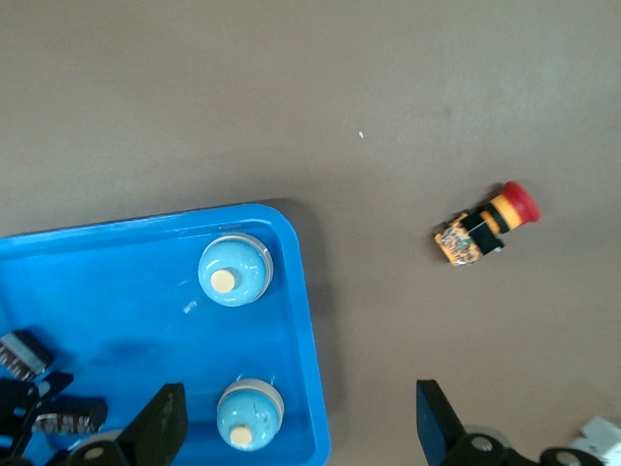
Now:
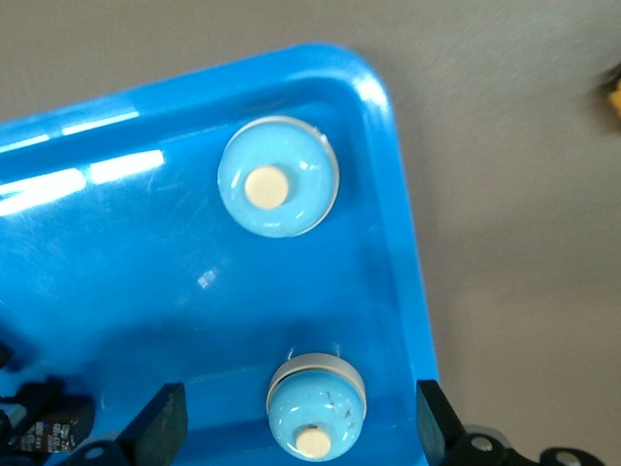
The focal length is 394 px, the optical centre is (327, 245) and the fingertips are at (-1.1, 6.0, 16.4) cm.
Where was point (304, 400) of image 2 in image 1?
[239, 408]
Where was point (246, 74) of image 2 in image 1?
[218, 216]
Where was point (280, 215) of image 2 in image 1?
[232, 295]
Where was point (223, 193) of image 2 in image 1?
[200, 277]
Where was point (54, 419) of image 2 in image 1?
[78, 412]
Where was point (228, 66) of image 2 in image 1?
[208, 211]
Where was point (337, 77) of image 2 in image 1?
[268, 223]
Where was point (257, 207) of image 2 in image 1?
[217, 291]
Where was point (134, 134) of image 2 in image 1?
[148, 236]
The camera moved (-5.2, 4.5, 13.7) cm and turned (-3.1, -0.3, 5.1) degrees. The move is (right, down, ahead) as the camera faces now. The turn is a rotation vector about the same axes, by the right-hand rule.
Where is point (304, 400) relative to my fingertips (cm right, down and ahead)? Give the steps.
Match in image 1: (239, 408)
Lens distortion: small
Corrected for the turn = (239, 408) rotated by (3.1, 0.3, -5.1) degrees = (257, 390)
Shift in x = 257 - 304 = -47 px
Pixels from centre = 257 - 327 = -70 px
Depth = (focal length · move right - pixels from centre · move ahead) / shift = (394 · (-5.2) - (-70) · 13.7) / (-47) = (-2048.8 - (-959)) / (-47) = -1089.8 / (-47) = 23.2 cm
Right of the camera = (x - centre x) · depth / focal length = (304 - 327) · 23.2 / 394 = -1.4 cm
Down from the camera = (y - centre y) · depth / focal length = (400 - 245) · 23.2 / 394 = 9.1 cm
Offset = (right, down, depth) - fingertips = (-1.4, 9.1, 23.2) - (-1.1, 6.0, 16.4) = (-0.3, 3.1, 6.8) cm
Is that point where the fingertips would close? no
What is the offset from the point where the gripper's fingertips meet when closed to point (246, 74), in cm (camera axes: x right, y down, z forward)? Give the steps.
Match in image 1: (218, 216)
Lens distortion: small
Corrected for the turn = (218, 216) rotated by (3.1, 0.3, -5.1) degrees = (217, 204)
Shift in y = 204 - 74 = 130 px
Pixels from centre = 204 - 245 = -41 px
Depth = (focal length · move down - pixels from centre · move ahead) / shift = (394 · 4.5 - (-41) · 13.7) / 130 = (1773 - (-561.7)) / 130 = 2334.7 / 130 = 18.0 cm
Right of the camera = (x - centre x) · depth / focal length = (246 - 327) · 18.0 / 394 = -3.7 cm
Down from the camera = (y - centre y) · depth / focal length = (74 - 245) · 18.0 / 394 = -7.8 cm
Offset = (right, down, depth) - fingertips = (-3.7, -7.8, 18.0) - (-1.1, 6.0, 16.4) = (-2.6, -13.8, 1.6) cm
Is that point where the fingertips would close? no
